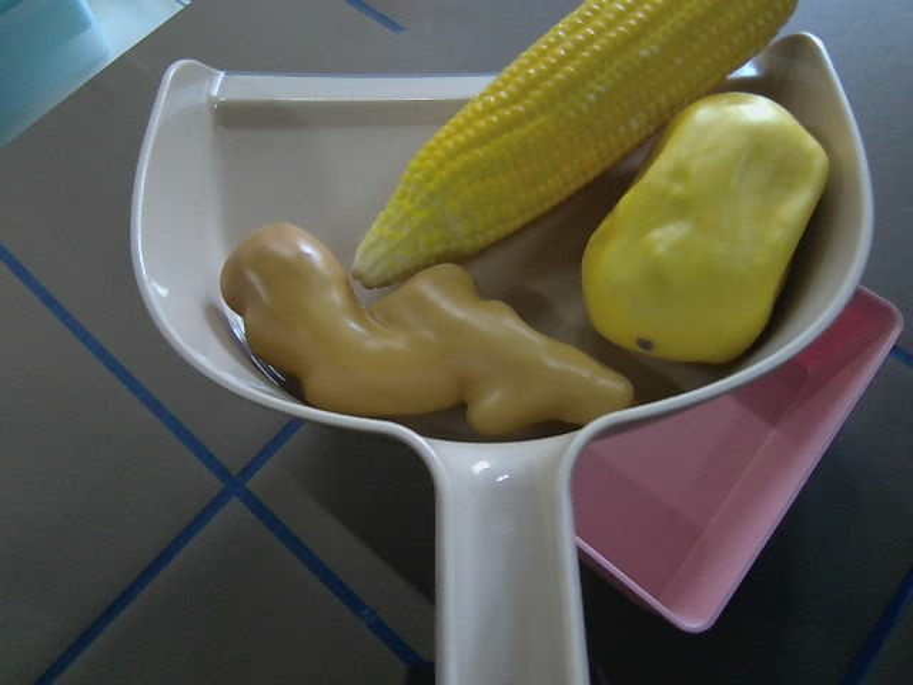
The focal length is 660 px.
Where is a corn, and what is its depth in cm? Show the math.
Pixel: (616, 67)
Endpoints: (516, 60), (601, 171)
Apparent size = √((601 - 516)² + (171 - 60)²) = 140 px
Real size ≈ 4.5 cm
Depth = focal length × real size / apparent size = 660 × 4.5 / 140 = 21.2 cm
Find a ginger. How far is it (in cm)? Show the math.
Pixel: (432, 348)
Endpoints: (223, 296), (630, 396)
Apparent size = √((630 - 223)² + (396 - 296)²) = 419 px
Real size ≈ 12.4 cm
Depth = focal length × real size / apparent size = 660 × 12.4 / 419 = 19.5 cm
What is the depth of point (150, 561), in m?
0.472
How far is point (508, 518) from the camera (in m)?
0.135
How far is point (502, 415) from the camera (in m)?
0.183
